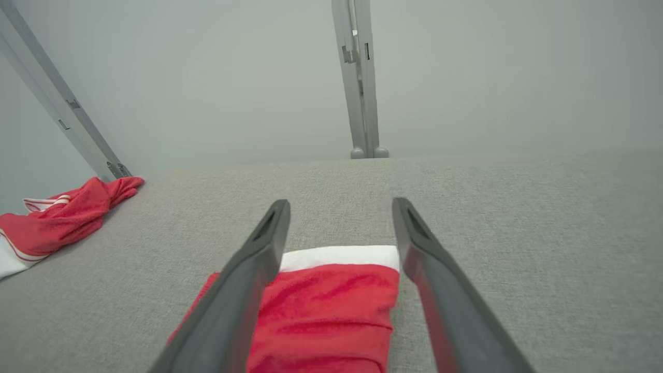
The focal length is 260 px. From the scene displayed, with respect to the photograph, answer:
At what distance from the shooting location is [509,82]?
1.795 ft

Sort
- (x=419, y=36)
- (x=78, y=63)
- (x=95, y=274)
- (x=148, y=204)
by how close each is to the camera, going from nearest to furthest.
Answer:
(x=95, y=274) < (x=148, y=204) < (x=419, y=36) < (x=78, y=63)

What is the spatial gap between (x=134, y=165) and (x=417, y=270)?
125.8 cm

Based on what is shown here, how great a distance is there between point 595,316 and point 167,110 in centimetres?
102.6

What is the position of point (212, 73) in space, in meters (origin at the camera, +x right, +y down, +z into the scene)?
(-0.330, -0.311, 0.704)

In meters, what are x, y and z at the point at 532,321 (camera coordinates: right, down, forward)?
(0.147, 0.100, 0.181)

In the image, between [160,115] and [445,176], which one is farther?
[160,115]

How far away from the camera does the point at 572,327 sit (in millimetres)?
173

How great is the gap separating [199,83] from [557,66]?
34.61 inches

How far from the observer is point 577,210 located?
0.844ft

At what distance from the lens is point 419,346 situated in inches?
7.19

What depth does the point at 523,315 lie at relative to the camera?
0.19m

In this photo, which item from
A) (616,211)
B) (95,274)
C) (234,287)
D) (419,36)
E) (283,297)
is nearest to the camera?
(234,287)

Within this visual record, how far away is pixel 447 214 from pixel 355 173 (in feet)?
0.49

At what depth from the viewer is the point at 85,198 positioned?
1.273 ft

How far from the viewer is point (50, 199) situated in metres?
0.40

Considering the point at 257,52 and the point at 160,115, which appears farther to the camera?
the point at 160,115

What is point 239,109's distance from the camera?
0.75 m

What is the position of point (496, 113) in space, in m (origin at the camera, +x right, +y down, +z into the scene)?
(0.387, -0.167, 0.591)

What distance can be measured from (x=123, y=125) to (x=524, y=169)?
1.18m

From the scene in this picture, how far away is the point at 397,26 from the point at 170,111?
72.3cm

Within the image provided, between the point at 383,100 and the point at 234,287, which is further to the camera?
the point at 383,100

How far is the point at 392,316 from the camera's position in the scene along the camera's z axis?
0.20 m
